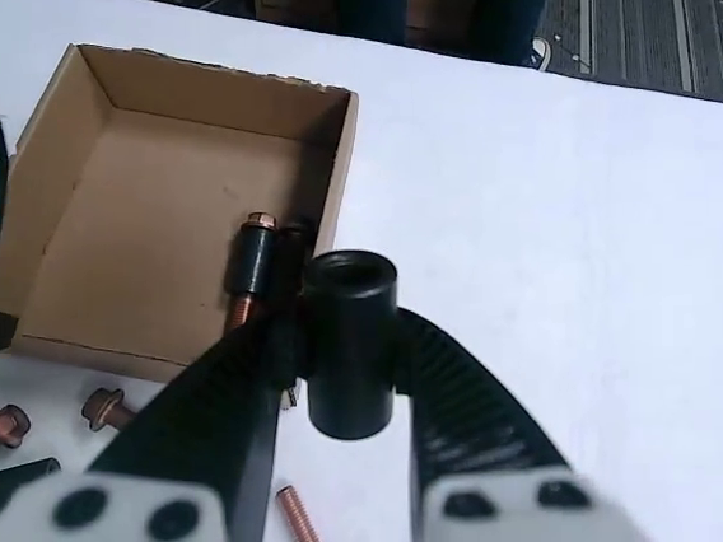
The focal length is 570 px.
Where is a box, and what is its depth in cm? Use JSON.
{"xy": [149, 153], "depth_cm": 33.5}
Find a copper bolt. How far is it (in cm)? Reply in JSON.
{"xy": [8, 424], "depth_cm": 25.2}
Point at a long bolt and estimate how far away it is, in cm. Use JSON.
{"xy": [105, 409], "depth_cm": 25.5}
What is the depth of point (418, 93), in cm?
36.2
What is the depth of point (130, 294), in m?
0.30
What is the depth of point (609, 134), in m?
0.36
